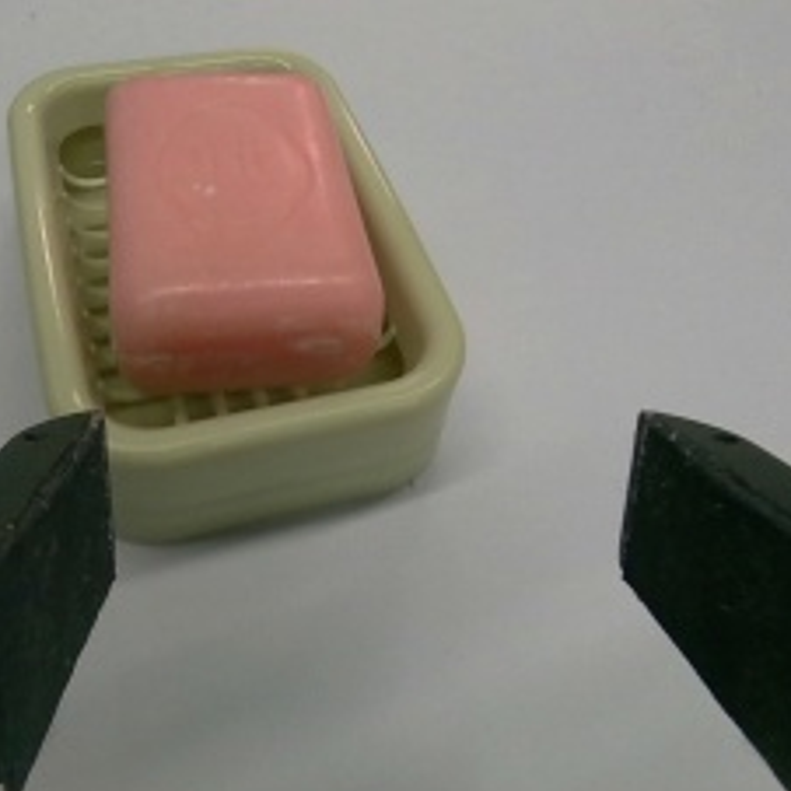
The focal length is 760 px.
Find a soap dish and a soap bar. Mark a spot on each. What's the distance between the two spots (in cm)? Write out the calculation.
Soap dish: pixel (292, 467), depth ≈ 14.8 cm
Soap bar: pixel (236, 225), depth ≈ 14.8 cm
Difference across the image ≈ 4.8 cm
Depth difference = 14.8 - 14.8 = 0.0 cm
Straight-line distance = sqrt(difference across the image^2 + depth difference^2) = sqrt(4.8^2 + 0.0^2) = 4.8 cm
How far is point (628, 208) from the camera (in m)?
0.228
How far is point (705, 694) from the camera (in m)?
0.150
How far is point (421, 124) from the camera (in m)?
0.244
